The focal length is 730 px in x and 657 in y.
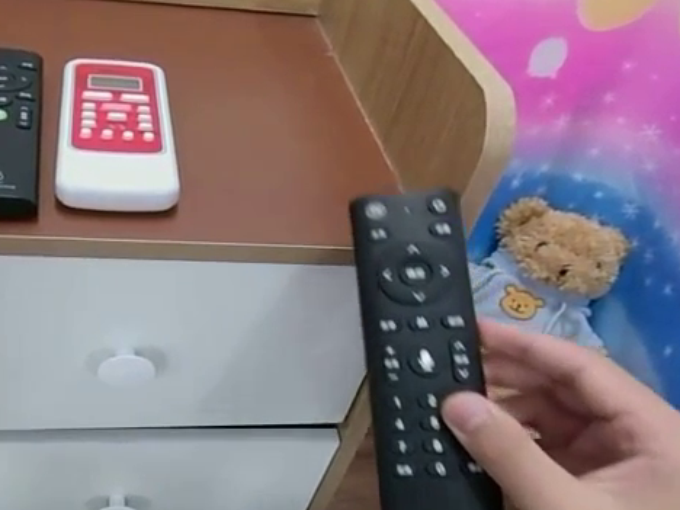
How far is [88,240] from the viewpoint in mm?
301

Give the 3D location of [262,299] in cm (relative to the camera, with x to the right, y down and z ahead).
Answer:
(-3.9, 2.4, 36.1)

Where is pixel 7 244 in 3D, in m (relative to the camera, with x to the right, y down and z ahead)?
(-0.138, -0.006, 0.287)

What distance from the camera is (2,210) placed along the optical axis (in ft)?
0.954

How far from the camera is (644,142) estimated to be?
81.4cm

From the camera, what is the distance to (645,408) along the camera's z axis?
26.4 centimetres

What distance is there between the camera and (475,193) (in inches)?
12.81

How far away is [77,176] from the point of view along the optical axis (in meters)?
0.310

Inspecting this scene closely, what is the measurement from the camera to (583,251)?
0.812m

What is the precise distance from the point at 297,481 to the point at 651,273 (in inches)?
19.45

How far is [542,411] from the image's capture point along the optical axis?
309 mm

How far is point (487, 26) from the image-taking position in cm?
70.5

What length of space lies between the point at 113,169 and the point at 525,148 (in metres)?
0.573

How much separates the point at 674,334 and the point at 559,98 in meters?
0.275

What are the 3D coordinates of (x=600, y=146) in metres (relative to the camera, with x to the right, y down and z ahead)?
(0.262, -0.121, 0.836)
